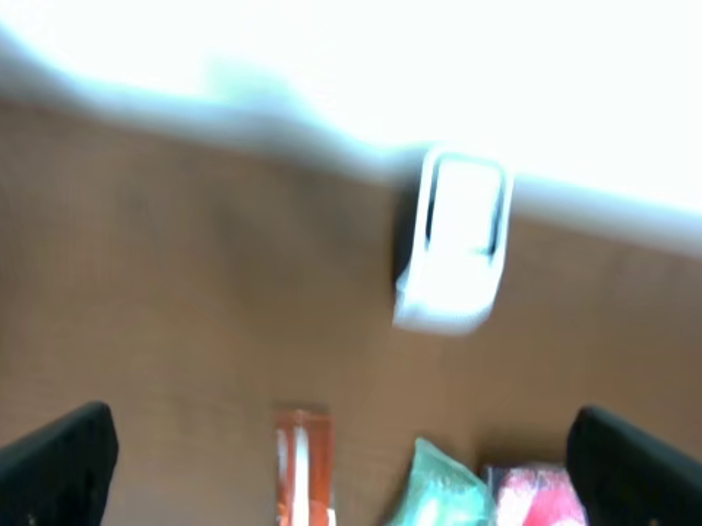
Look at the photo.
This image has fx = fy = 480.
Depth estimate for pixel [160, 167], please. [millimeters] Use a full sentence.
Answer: Pixel [160, 167] sits 465 millimeters from the camera.
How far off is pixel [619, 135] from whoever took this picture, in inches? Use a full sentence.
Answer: From where the picture was taken, pixel [619, 135] is about 17.8 inches away.
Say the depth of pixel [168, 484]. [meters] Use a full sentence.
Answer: From the viewpoint of this photo, pixel [168, 484] is 0.362 meters away.
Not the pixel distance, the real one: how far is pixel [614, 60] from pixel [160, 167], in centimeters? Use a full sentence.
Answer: The real-world distance between pixel [614, 60] and pixel [160, 167] is approximately 41.2 centimeters.
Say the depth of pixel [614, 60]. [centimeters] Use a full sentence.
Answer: The camera is separated from pixel [614, 60] by 37.7 centimeters.
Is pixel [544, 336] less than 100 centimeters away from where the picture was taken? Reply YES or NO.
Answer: YES
